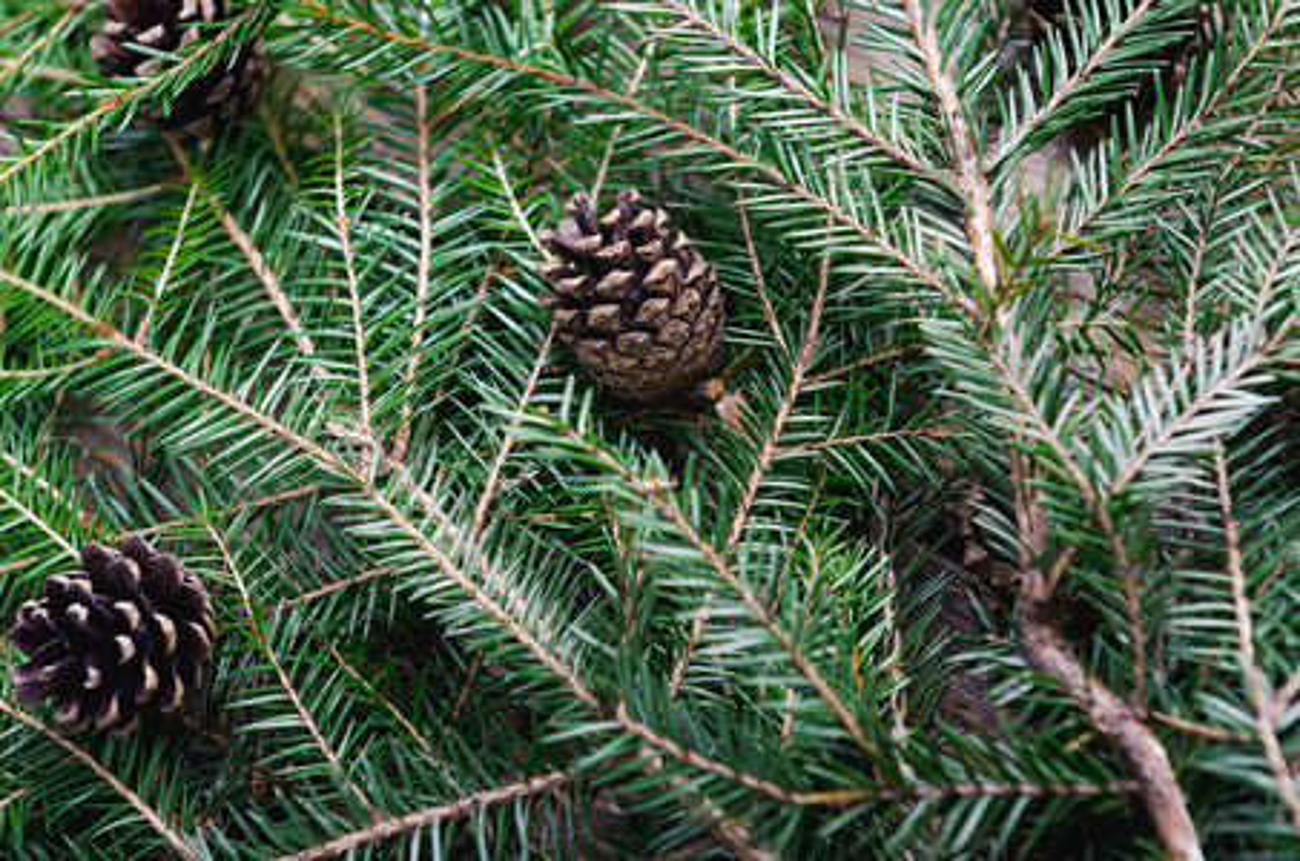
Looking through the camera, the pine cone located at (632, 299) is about 33.6 centimetres away.
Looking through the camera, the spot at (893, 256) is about 31.2 centimetres away.
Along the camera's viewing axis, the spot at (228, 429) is 34.6 centimetres out.
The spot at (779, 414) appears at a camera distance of 33.8 centimetres.
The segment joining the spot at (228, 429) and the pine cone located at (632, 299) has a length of 10.3 centimetres.
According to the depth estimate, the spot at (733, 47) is 32.8 centimetres from the camera.
